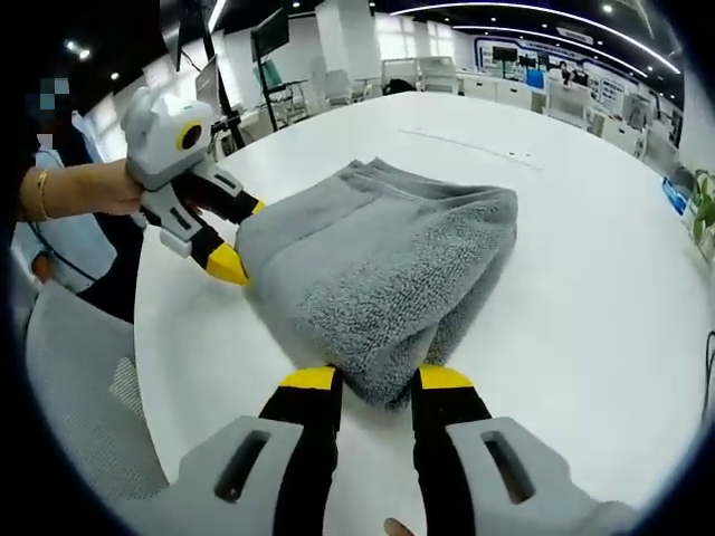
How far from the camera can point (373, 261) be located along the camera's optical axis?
13.7 centimetres

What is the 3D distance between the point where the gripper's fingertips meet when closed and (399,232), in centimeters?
7.9

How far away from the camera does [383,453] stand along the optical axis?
0.099 m

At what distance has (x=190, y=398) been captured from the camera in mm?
126

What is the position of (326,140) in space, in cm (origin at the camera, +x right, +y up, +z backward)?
(-9.6, 26.6, -46.8)

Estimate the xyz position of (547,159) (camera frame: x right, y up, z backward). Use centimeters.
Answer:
(32.1, 18.4, -30.8)

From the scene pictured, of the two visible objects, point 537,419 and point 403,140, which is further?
point 403,140

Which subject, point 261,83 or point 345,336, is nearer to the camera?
point 345,336

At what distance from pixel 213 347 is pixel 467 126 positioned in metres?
0.584

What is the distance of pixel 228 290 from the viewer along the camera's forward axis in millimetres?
202

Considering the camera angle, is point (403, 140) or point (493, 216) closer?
point (493, 216)

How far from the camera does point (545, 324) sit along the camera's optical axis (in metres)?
0.132

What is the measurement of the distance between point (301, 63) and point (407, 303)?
5232 mm

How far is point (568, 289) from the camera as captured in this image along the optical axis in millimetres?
145

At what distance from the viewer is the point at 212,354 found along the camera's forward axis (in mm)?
155

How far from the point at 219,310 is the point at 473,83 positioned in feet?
9.650

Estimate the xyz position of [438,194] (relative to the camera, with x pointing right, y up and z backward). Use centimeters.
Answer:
(5.6, 5.4, -18.3)

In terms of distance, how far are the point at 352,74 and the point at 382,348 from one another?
14.746 ft

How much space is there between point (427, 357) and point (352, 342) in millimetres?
52

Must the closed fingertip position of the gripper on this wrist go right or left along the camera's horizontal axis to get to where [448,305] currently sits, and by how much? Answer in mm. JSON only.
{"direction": "right", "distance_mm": 27}

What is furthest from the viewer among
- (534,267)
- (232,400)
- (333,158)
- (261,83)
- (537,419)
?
(261,83)

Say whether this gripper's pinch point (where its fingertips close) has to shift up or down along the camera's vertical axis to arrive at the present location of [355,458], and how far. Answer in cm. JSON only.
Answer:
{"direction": "down", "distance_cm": 5.7}

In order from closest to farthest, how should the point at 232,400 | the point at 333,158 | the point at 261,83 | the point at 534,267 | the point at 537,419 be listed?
the point at 537,419
the point at 232,400
the point at 534,267
the point at 333,158
the point at 261,83

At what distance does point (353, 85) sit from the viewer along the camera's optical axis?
3.050 meters

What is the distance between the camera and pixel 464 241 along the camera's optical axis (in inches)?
4.81

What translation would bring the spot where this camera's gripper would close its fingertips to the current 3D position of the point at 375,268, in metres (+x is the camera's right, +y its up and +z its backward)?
(-0.008, 0.051, -0.004)

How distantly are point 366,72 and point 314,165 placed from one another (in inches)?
173.82
